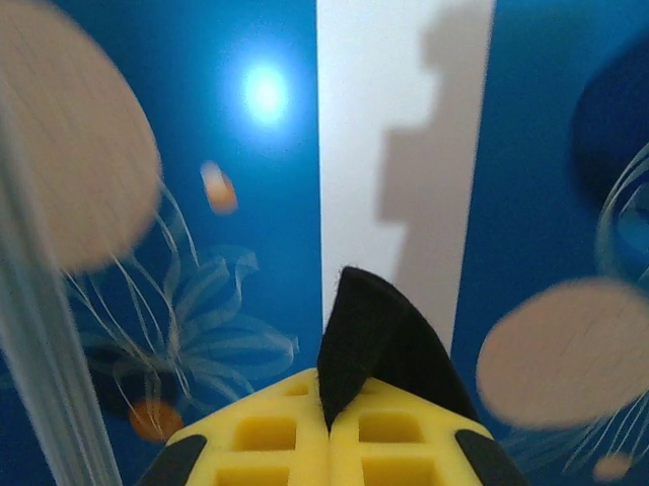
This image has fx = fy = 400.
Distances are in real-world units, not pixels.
**Question:** Distance from the point at x=464, y=100 to the point at x=178, y=69?
**Answer:** About 22 cm.

**Question:** What's the camera depth reading for the point at x=484, y=233?
**Answer:** About 34 cm.

**Question:** Can you tell how far the point at x=463, y=73 is from the camera?
**Answer:** About 29 cm.

**Question:** For the log: distance between the point at x=168, y=141 and the point at x=63, y=31?
**Answer:** About 11 cm.

**Question:** Is the point at x=274, y=458 farther from the camera than the point at x=178, y=69? Return a boolean.
**Answer:** False

**Question:** Tell me how far into the scene the point at x=63, y=31 sits, measured from the camera.
**Answer:** About 29 cm.

